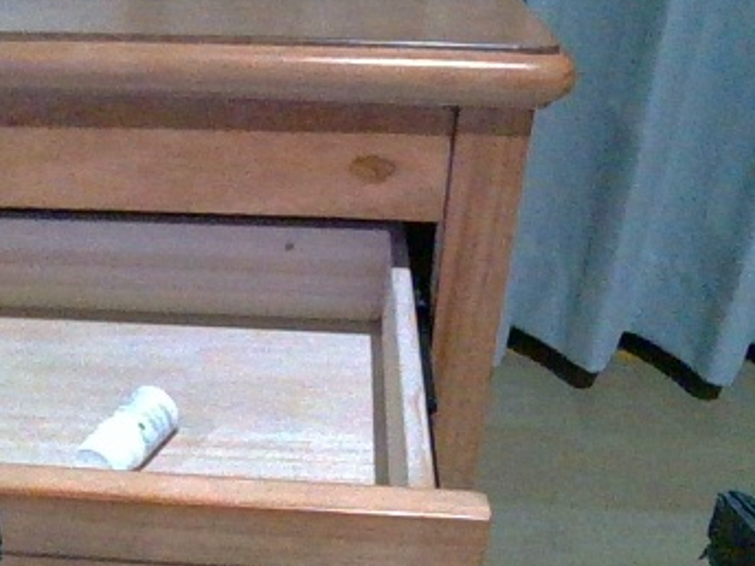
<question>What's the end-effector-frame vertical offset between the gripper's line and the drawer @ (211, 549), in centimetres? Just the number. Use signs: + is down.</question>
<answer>14.8</answer>
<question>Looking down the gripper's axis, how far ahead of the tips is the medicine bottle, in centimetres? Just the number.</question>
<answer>29.1</answer>
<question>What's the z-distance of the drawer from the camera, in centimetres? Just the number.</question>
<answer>30.2</answer>
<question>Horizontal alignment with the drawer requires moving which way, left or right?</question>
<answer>left</answer>
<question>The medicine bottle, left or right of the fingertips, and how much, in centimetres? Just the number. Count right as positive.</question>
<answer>-8.5</answer>
